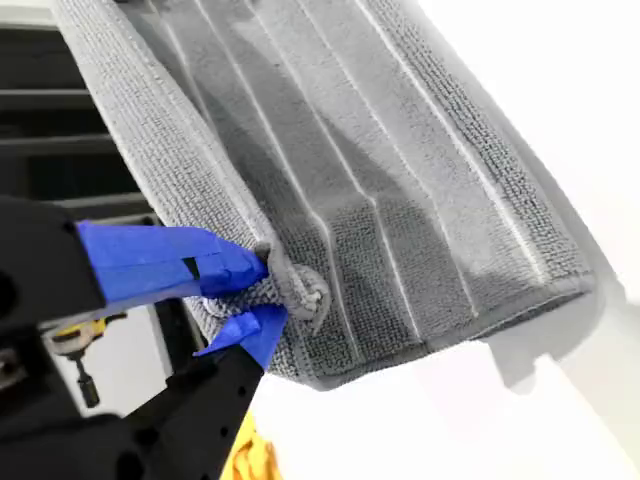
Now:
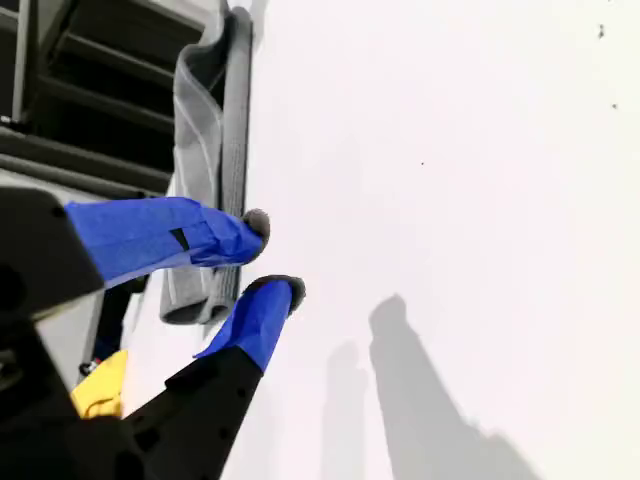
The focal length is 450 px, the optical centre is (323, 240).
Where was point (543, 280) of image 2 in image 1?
out of view
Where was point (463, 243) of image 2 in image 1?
out of view
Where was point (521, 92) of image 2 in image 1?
out of view
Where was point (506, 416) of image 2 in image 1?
out of view
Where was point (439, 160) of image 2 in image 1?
out of view
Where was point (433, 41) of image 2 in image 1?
out of view
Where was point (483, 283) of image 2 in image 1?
out of view
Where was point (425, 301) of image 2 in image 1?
out of view
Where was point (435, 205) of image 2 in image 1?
out of view
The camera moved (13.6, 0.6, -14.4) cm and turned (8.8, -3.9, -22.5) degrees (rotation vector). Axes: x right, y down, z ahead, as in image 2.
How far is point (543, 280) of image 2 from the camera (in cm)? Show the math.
Same point in image 1: out of view, so can't triangulate
Estimated depth ~ 10.1 cm
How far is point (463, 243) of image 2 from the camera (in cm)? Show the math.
Same point in image 1: out of view, so can't triangulate
Estimated depth ~ 12.4 cm
